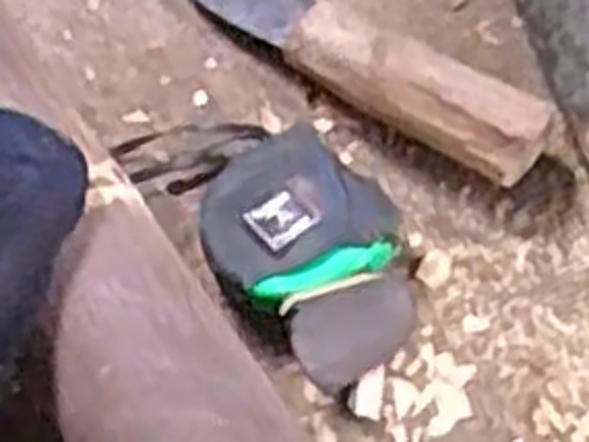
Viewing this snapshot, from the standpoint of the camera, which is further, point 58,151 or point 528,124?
point 528,124

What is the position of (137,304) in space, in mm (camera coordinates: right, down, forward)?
(-60, 32, 526)

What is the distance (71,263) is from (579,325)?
0.236 meters

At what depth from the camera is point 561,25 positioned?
629 mm

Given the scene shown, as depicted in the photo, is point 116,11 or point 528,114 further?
point 116,11

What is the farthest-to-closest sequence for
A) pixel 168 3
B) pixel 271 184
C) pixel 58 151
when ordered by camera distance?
pixel 168 3
pixel 271 184
pixel 58 151

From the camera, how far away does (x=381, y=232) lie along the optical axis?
61.3 cm

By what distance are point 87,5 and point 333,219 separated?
0.629 feet

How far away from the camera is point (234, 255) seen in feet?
1.999

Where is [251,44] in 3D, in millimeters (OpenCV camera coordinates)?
(-21, -87, 685)

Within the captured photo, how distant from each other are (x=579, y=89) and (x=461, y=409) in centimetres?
15.3

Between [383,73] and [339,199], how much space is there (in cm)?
6.4

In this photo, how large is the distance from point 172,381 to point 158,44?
0.235m

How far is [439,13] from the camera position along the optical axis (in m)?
0.696

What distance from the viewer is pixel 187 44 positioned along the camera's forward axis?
695mm

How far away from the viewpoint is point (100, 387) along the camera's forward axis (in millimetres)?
514

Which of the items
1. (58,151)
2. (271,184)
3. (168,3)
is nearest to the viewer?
(58,151)

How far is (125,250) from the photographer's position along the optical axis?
0.541 metres

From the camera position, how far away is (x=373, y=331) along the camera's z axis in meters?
0.622

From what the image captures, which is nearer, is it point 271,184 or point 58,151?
point 58,151

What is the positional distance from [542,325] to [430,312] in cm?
5.1

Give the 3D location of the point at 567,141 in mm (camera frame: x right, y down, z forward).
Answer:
(131, -38, 664)

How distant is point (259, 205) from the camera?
2.017ft
